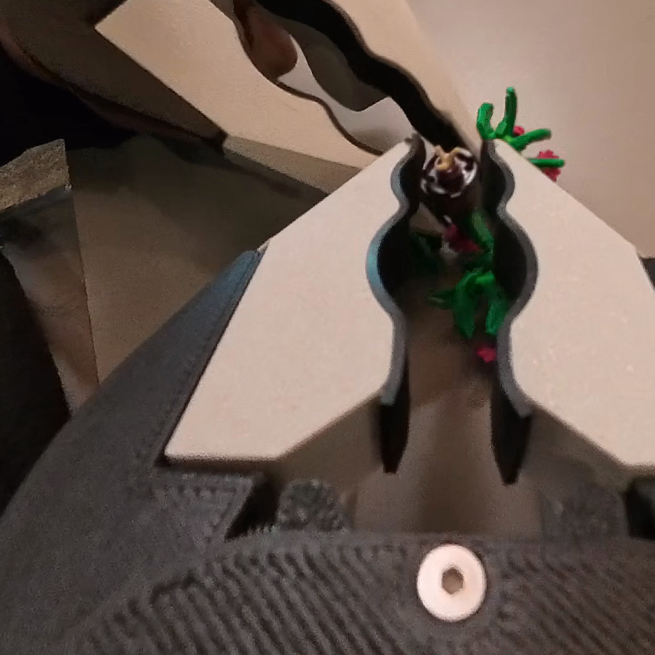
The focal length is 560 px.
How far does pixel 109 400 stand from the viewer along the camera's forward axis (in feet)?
0.27

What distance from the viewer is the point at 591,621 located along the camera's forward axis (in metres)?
0.05

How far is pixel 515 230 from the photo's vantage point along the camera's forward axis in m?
0.09

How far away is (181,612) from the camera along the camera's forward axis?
0.06 meters

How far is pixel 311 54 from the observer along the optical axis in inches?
7.20

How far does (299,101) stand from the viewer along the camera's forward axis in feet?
0.47

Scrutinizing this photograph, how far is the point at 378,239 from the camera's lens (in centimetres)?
9.6

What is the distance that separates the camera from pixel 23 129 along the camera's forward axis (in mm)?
258
